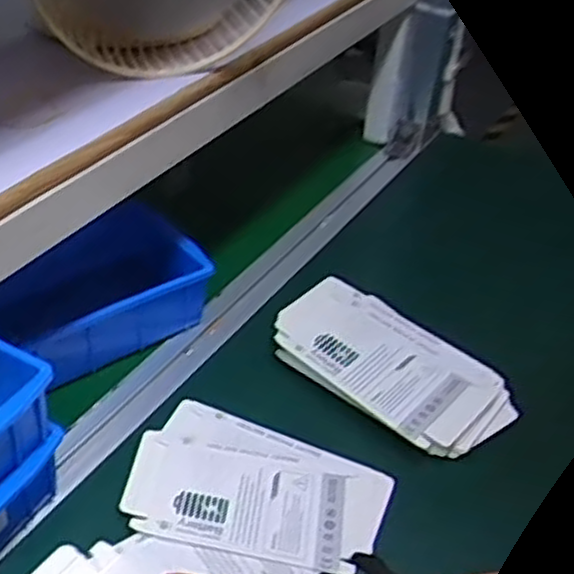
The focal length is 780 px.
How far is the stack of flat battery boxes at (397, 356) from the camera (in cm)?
64.7
